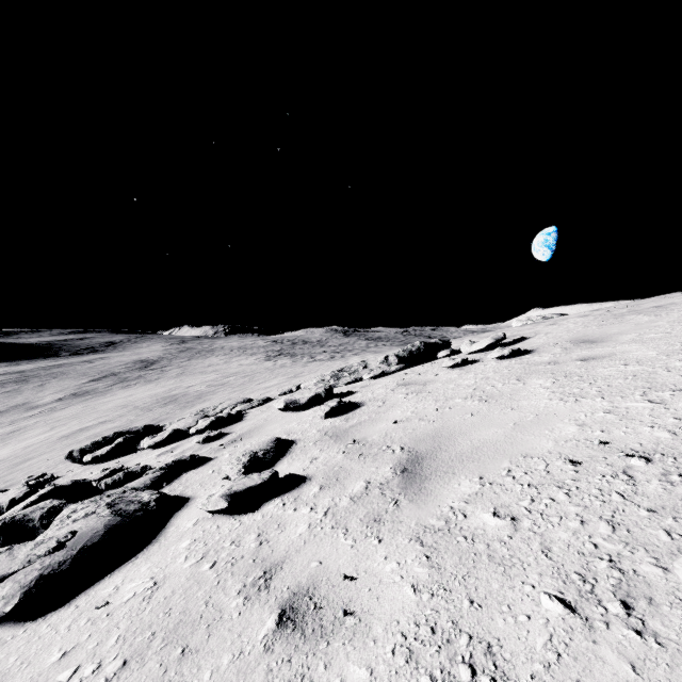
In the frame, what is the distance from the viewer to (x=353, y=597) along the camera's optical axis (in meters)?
1.61

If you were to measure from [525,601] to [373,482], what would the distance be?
58.6 inches

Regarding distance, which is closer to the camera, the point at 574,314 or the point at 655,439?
the point at 655,439

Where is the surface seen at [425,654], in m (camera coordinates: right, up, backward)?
(0.31, -1.14, -1.24)

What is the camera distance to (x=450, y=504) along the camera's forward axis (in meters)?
2.09

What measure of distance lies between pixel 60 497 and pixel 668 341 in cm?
813

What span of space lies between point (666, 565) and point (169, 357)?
6249 cm

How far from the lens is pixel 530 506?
72.2 inches

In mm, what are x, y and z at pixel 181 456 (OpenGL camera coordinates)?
(-2409, -1748, -5156)

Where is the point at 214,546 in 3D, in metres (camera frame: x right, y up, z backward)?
(-0.93, -1.51, -2.51)

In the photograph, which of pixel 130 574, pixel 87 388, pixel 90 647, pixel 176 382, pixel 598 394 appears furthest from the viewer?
pixel 87 388

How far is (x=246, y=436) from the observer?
603 centimetres

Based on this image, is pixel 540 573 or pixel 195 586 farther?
pixel 195 586

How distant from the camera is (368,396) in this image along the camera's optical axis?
19.9ft

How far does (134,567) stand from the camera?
2578 millimetres

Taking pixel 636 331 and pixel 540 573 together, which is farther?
pixel 636 331

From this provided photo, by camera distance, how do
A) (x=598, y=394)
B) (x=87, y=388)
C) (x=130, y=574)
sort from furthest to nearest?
1. (x=87, y=388)
2. (x=598, y=394)
3. (x=130, y=574)

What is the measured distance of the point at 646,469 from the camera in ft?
5.99

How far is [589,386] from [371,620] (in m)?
2.94

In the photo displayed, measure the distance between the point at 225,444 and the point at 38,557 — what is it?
3215mm

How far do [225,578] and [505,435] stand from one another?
227 cm

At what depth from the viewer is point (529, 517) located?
5.77 ft

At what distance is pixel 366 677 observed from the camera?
1.22 m
